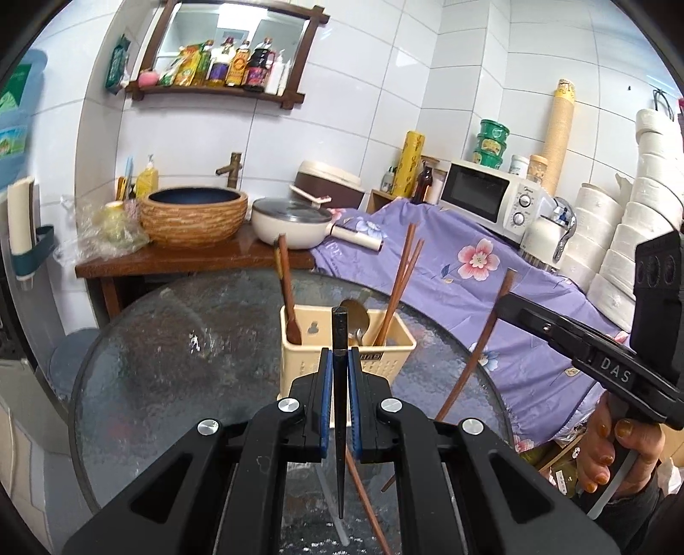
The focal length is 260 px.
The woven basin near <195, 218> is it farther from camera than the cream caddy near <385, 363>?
Yes.

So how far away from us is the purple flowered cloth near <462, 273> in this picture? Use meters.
0.861 m, roughly.

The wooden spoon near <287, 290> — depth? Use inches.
10.6 in.

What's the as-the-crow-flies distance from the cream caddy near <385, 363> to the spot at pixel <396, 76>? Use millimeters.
They're about 1442 mm apart.

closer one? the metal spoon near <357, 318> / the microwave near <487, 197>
It looks like the metal spoon is nearer.

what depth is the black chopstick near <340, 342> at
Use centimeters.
Close to 12.3 cm.

